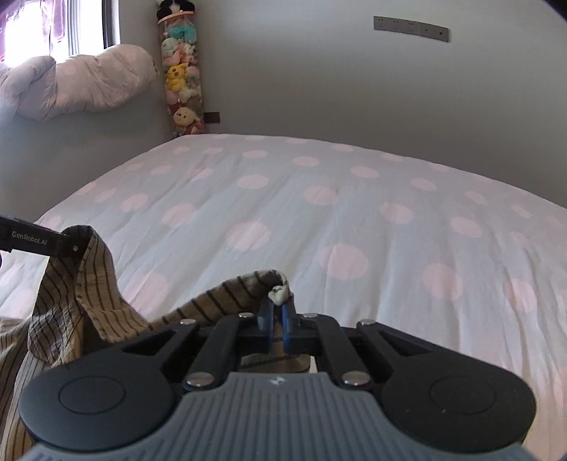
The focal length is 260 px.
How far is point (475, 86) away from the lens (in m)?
0.905

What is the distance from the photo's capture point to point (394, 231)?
390 millimetres

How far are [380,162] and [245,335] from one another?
0.628 m

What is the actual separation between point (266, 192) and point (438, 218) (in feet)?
1.035

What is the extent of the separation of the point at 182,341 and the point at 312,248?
29.4 cm

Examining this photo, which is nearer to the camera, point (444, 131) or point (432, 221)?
point (432, 221)

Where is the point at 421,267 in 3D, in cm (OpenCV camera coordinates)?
(19.5, 3.2, 33.5)

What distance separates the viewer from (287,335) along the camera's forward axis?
97 mm

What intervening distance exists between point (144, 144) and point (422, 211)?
163.7 cm

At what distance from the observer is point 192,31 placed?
120.2cm

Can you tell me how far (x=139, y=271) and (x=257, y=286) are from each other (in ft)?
0.805

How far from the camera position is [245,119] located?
5.105ft

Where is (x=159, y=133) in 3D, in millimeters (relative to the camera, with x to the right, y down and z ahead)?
(-799, -736, 1556)

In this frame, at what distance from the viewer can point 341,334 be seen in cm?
8.8

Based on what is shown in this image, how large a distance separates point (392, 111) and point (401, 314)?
4.137ft

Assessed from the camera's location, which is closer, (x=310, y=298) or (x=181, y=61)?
(x=310, y=298)

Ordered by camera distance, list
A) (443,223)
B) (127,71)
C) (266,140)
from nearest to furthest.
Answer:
(443,223), (266,140), (127,71)

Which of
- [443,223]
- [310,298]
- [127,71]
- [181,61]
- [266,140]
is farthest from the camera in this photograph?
[181,61]

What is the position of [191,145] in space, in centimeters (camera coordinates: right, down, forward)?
(-28.1, -31.4, 78.8)

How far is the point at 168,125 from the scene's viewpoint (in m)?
1.602

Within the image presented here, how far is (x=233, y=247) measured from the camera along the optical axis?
366mm

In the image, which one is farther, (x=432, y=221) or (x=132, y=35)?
(x=132, y=35)

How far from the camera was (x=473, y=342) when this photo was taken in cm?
24.0
